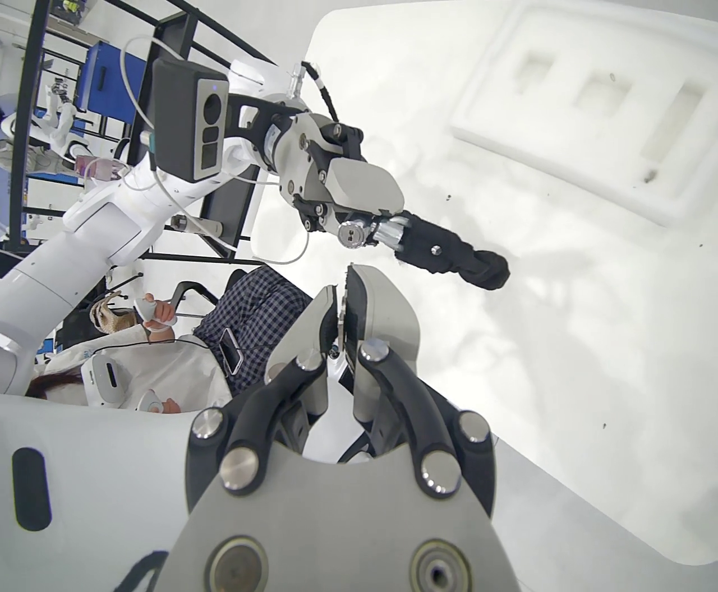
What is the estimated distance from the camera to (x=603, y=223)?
1.054 ft

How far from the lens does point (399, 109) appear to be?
1.575 ft

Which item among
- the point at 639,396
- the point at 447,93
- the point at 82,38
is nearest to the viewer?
the point at 639,396

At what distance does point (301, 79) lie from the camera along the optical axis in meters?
0.256

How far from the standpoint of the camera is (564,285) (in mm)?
348

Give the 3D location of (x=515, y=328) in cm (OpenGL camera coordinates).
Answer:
(23.8, -6.1, -38.3)

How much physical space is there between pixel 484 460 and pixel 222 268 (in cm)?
212.8

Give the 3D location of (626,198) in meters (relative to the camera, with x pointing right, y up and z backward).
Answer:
(0.318, 0.102, -0.286)

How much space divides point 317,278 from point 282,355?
513mm

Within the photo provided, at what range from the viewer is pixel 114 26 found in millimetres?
3124

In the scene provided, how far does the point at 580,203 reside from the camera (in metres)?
0.335

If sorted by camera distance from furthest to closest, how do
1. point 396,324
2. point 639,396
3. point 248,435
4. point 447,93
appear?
point 447,93 > point 639,396 > point 396,324 > point 248,435

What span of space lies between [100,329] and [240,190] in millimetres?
1423

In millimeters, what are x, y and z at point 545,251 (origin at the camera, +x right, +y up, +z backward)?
(268, 48, -360)

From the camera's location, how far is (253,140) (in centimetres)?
25.8

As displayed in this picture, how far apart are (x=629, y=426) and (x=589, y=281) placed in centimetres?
18.8

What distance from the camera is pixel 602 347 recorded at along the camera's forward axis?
0.324 m

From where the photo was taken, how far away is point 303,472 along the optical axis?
0.060 meters

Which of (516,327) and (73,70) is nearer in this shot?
(516,327)

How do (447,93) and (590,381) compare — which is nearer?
(590,381)

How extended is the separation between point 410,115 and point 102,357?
3.057 feet

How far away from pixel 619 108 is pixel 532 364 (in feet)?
1.116

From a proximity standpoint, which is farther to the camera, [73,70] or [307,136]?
[73,70]
